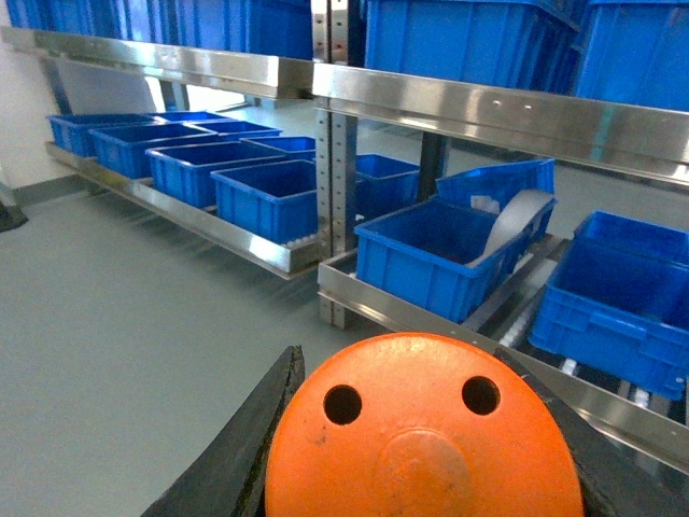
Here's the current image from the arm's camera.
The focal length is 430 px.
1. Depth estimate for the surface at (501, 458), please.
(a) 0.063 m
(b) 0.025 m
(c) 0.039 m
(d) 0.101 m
a
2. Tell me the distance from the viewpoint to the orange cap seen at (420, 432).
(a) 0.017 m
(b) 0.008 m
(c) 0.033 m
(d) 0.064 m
d
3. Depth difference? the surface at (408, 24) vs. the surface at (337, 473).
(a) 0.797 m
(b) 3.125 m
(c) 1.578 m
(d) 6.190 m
a
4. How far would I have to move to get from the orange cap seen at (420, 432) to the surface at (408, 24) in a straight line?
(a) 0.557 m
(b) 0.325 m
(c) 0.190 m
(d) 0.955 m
d
